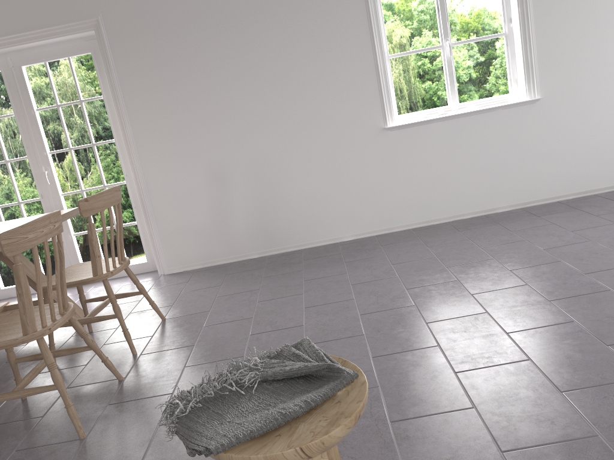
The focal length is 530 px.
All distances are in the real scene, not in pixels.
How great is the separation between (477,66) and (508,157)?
0.79 meters

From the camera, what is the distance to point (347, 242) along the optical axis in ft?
14.4

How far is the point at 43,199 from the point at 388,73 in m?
3.09

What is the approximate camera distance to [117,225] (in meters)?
3.05

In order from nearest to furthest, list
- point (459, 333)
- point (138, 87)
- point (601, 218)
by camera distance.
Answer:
point (459, 333), point (601, 218), point (138, 87)

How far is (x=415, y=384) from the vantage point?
2099mm

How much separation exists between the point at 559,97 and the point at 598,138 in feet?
1.56

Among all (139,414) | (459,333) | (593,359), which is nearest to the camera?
(593,359)

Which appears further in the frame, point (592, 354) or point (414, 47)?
point (414, 47)

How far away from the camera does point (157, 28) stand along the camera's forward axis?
406 centimetres

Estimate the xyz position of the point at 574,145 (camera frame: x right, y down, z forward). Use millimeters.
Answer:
(2160, -685, 4290)

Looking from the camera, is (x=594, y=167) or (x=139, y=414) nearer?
(x=139, y=414)

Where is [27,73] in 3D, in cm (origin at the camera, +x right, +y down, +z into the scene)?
(-227, -127, 432)

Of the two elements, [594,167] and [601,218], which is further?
[594,167]

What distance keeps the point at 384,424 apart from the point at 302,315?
1196mm

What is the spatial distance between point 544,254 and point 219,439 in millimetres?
2696

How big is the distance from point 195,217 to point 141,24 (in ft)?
5.05

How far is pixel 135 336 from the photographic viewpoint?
319cm

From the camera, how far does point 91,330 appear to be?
3.43 metres

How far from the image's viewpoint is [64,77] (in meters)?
4.34

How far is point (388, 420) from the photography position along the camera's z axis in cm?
190

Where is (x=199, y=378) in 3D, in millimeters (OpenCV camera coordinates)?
(-506, 700, 2498)

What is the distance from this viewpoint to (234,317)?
10.5 ft
